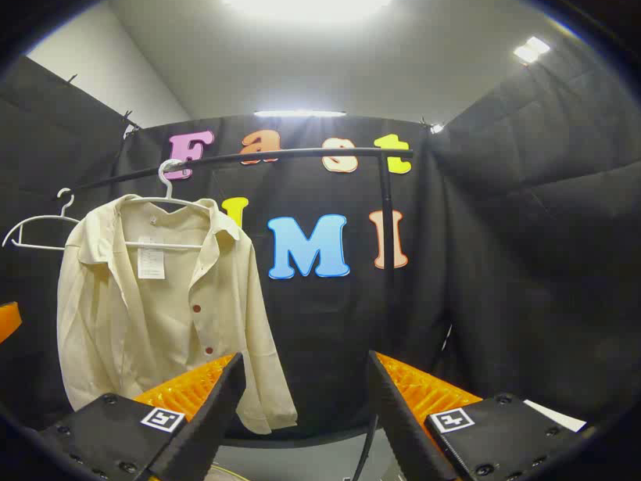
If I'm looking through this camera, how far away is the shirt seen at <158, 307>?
Depth: 0.413 m.
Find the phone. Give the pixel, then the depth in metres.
I can't find the phone in this picture.
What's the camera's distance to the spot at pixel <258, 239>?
I'd estimate 1.040 m.
